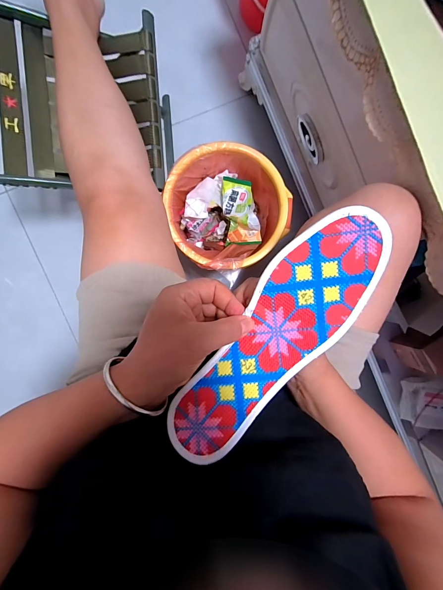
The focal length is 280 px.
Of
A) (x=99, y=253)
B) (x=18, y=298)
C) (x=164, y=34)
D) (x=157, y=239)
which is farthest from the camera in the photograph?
(x=18, y=298)

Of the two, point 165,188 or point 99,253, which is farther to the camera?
point 165,188

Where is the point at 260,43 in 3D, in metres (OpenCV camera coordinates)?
(0.093, -0.598, 0.668)

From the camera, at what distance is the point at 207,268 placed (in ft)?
1.880

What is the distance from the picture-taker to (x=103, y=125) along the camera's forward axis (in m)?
0.500

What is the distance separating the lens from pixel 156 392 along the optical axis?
0.736ft

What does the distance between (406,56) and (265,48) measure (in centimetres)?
41.0

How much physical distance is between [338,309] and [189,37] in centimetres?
100.5

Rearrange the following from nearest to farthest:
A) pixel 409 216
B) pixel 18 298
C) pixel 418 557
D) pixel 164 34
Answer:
pixel 418 557 < pixel 409 216 < pixel 164 34 < pixel 18 298

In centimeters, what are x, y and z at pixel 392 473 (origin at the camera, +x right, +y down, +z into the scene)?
(18.7, 19.6, 30.7)

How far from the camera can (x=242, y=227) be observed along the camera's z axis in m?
0.635

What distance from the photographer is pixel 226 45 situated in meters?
0.847

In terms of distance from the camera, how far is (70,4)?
0.491m

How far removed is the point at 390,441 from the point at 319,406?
0.294ft

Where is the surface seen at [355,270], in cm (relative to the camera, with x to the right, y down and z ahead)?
(11.0, -2.0, 22.9)

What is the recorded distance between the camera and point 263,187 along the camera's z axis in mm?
644

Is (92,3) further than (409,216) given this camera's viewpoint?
Yes

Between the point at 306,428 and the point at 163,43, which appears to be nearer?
the point at 306,428

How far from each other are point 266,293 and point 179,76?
88.4 cm

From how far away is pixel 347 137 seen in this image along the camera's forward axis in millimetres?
534

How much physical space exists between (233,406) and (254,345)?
0.185 feet

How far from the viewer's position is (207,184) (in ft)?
2.085

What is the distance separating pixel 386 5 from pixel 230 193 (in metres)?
0.376
